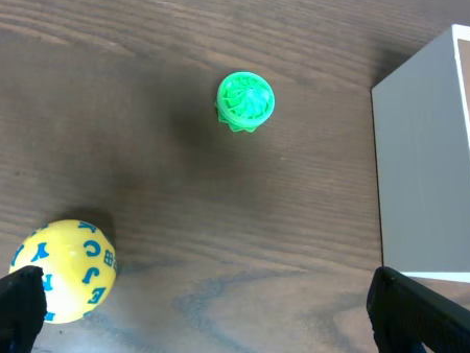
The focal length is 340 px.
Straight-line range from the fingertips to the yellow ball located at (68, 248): 5 in.
